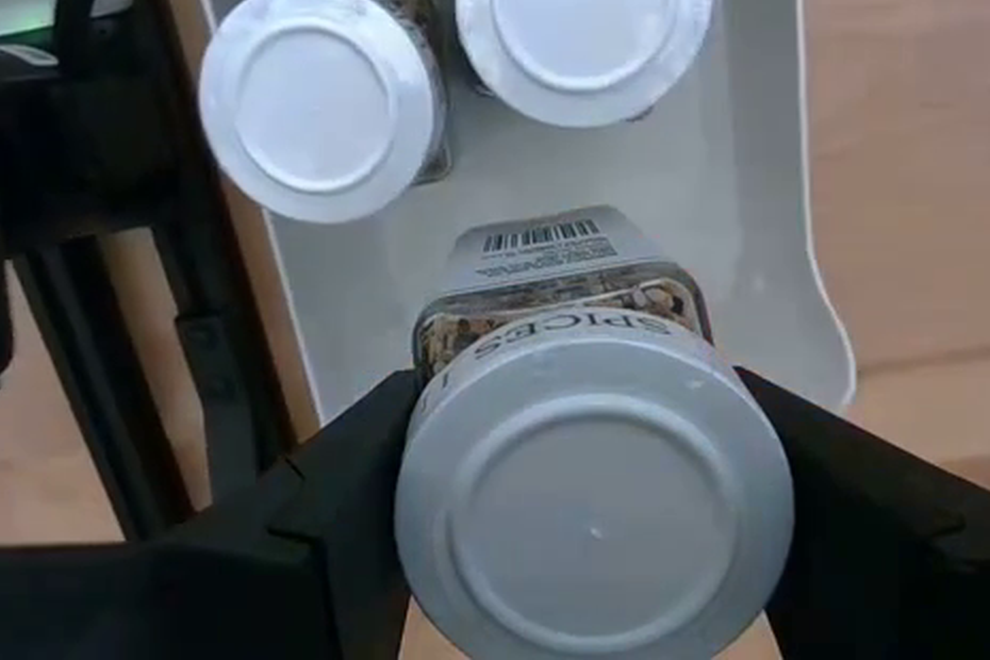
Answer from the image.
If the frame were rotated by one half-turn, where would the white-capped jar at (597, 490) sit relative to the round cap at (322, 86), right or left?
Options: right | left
left

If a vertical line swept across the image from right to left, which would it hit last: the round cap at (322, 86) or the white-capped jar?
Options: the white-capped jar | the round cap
the round cap

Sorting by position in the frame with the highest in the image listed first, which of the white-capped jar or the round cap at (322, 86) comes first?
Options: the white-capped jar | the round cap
the round cap

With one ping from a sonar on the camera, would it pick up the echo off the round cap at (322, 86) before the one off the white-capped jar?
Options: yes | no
no

